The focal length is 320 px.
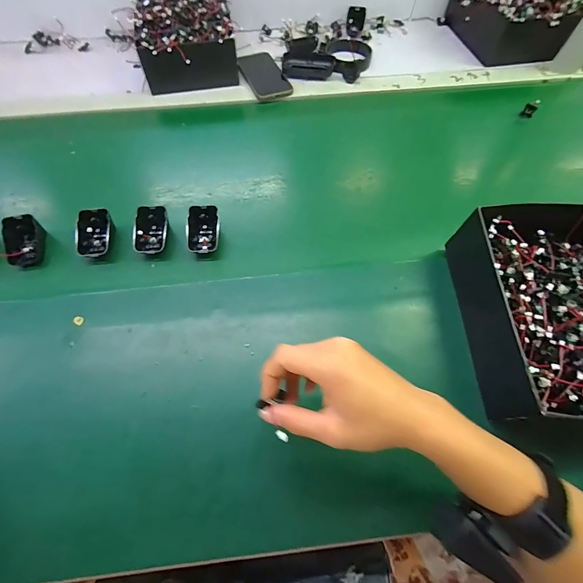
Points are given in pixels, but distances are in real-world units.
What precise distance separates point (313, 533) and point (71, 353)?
34.6cm

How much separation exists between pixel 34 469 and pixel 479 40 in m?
1.048

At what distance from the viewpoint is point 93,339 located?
39.5 centimetres

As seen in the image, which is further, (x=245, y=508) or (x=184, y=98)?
(x=184, y=98)

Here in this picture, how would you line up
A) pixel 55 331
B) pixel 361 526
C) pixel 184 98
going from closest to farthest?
pixel 361 526, pixel 55 331, pixel 184 98

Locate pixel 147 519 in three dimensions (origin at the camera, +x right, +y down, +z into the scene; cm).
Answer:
(-14.4, 22.5, 32.1)

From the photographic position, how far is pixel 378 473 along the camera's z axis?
0.348 metres

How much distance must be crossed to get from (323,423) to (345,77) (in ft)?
2.229

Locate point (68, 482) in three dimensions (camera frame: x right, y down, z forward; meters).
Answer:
(-0.238, 0.202, 0.340)

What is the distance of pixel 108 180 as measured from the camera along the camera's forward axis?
2.708ft

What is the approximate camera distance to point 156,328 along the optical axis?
408 mm

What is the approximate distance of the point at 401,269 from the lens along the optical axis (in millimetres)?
439

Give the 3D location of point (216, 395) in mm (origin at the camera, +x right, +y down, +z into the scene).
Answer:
(-89, 121, 378)

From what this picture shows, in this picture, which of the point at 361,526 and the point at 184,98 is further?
the point at 184,98

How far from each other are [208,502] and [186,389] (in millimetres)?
117

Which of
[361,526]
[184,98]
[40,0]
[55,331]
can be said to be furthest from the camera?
[40,0]

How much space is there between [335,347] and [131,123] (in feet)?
2.602

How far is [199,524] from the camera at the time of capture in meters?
0.331

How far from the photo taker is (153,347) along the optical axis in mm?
395

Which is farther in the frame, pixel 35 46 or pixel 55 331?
pixel 35 46

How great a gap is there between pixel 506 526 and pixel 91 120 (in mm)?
933

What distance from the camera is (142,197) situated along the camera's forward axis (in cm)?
90.4

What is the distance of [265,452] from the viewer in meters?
0.370
